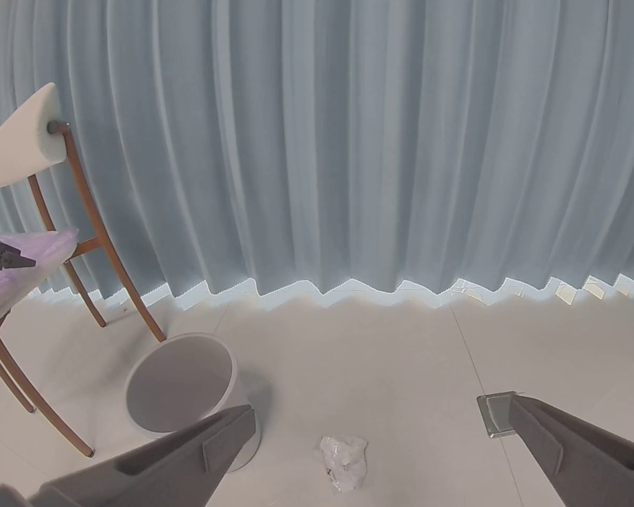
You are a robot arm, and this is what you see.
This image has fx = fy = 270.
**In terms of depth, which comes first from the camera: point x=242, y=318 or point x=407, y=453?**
Of point x=242, y=318 and point x=407, y=453, nearest the camera position is point x=407, y=453.

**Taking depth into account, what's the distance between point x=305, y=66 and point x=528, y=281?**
The direct distance between point x=305, y=66 and point x=528, y=281 works out to 98.1 cm.

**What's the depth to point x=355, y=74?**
In camera coordinates, point x=355, y=74 has a depth of 65.8 cm.

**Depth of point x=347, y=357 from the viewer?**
The depth of point x=347, y=357 is 72.0 cm.

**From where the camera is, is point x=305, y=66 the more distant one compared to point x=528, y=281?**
nope

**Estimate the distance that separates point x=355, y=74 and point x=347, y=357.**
Point x=347, y=357 lies at a distance from point x=355, y=74 of about 76.0 cm.

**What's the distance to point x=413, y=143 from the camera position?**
The camera is separated from point x=413, y=143 by 67.6 cm.

